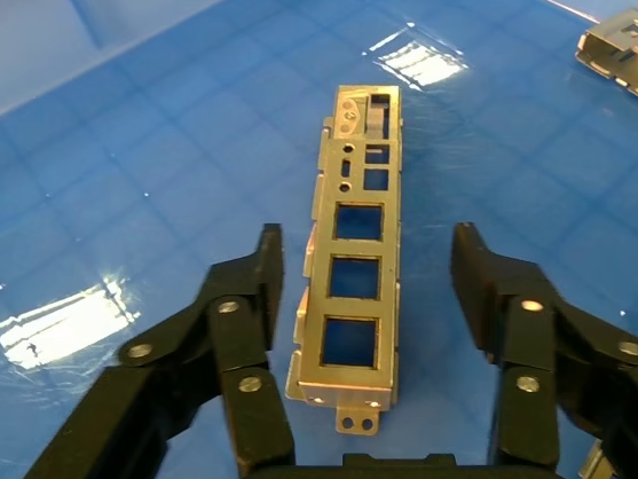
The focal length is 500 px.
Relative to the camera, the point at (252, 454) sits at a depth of 8.1 centimetres.
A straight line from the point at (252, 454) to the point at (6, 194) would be 19.3 centimetres long.
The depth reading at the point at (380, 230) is 16.3 centimetres.
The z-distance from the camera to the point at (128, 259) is 19.4 centimetres.
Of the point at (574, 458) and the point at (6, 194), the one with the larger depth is the point at (6, 194).
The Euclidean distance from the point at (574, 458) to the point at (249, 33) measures 23.8 centimetres.
